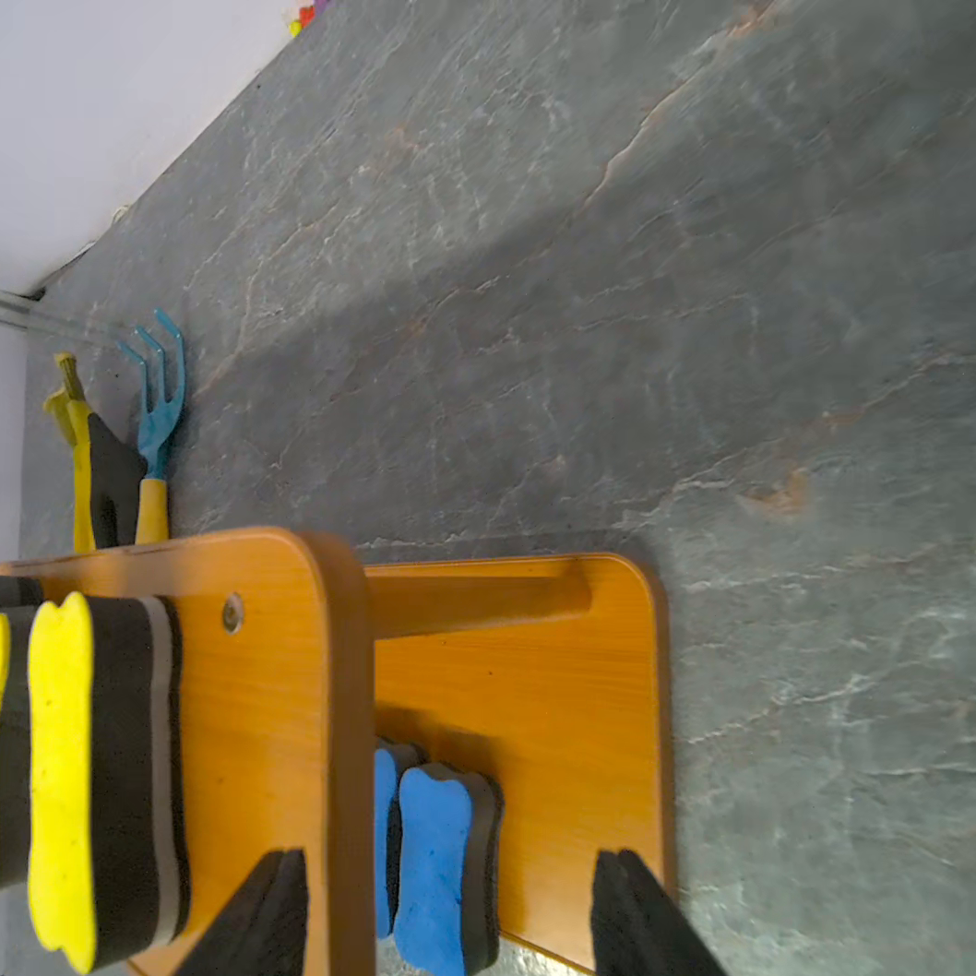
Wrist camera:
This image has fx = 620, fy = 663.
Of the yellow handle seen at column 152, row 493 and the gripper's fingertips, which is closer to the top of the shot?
The yellow handle seen at column 152, row 493 is closer to the top edge than the gripper's fingertips.
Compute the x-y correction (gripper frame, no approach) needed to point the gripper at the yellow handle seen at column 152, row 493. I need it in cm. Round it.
In the gripper's own frame, pointing the fingers straight at the yellow handle seen at column 152, row 493 calls for a shift of 22 centimeters left and 9 centimeters down.
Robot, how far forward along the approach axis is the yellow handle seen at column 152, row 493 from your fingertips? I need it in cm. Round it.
Looks like 35 centimeters.
